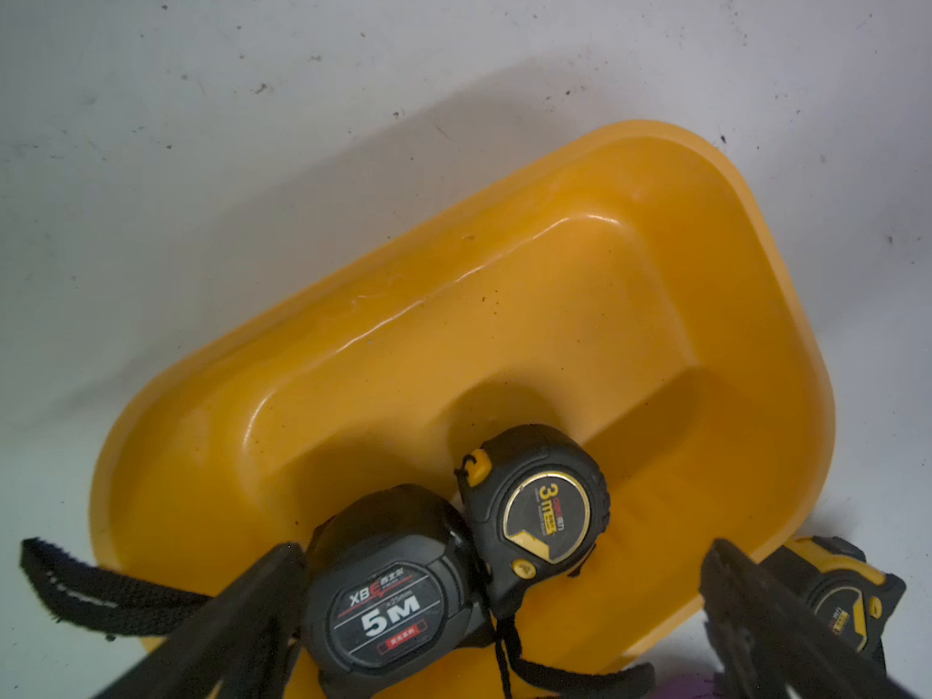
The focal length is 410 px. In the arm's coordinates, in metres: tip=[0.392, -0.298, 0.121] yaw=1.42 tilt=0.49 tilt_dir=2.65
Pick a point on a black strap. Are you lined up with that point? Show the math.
Black strap: pixel (104, 601)
Going straight down, the gripper lands at: (469, 446)
Gap right in the picture: about -0.111 m
Gap up in the picture: about -0.023 m
Picture right, in the arm's axes = (cos(yaw), sin(yaw)) = (cos(1.42), sin(1.42)) = (0.150, 0.989)
Picture up, in the arm's axes = (-sin(yaw), cos(yaw)) = (-0.989, 0.150)
Move = gap right * picture right + gap up * picture up = -0.111 * (0.150, 0.989) + (-0.023) * (-0.989, 0.150) = (0.006, -0.113) m
Goal = tip + move = (0.392, -0.298) + (0.006, -0.113) = (0.398, -0.411) m
Length of the move = sqrt(0.006^2 + (-0.113)^2) = 0.113 m
Lined up (within 0.02 m)? 0.113 >= 0.02, so no
